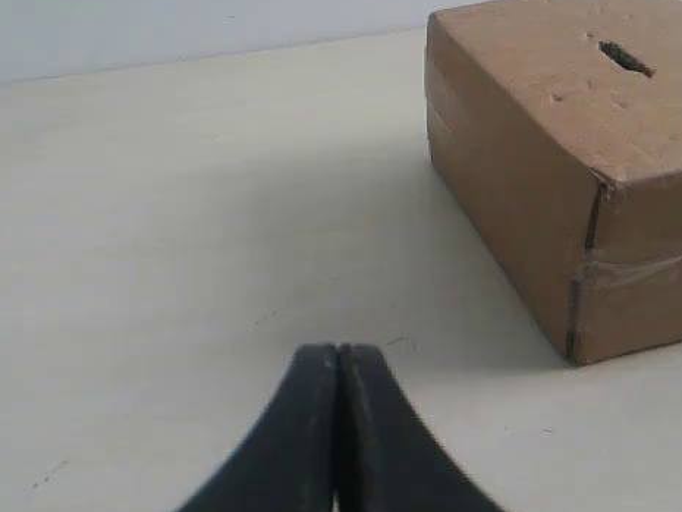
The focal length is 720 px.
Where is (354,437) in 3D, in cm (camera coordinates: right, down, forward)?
(0.2, 2.2, 9.1)

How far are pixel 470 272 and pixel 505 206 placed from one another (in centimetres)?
4.8

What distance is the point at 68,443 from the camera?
1.084ft

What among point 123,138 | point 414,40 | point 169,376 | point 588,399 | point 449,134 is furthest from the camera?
point 414,40

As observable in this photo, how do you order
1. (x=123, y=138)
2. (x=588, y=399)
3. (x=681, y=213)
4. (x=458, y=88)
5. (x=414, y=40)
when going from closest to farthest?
(x=681, y=213)
(x=588, y=399)
(x=458, y=88)
(x=123, y=138)
(x=414, y=40)

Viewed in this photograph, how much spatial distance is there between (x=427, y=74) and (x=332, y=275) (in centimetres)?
14.6

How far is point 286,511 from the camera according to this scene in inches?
2.85

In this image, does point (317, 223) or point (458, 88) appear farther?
point (317, 223)

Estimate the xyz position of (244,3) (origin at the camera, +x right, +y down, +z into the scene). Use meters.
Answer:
(-0.086, -0.224, 0.629)

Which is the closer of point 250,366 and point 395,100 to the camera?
point 250,366

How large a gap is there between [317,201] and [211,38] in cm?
26.7

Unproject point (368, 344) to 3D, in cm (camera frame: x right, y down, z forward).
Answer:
(1.4, 4.3, 36.0)

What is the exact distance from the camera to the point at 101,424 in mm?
338

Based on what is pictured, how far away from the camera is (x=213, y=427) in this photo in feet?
1.08

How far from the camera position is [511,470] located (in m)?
0.30

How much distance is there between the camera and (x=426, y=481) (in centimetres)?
7.9

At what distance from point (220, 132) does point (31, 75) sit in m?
0.22

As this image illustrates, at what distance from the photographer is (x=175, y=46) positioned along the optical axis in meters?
0.65

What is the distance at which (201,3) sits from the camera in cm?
62.3

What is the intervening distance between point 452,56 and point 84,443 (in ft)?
0.88

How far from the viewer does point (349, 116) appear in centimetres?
54.5

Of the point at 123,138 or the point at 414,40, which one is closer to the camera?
the point at 123,138
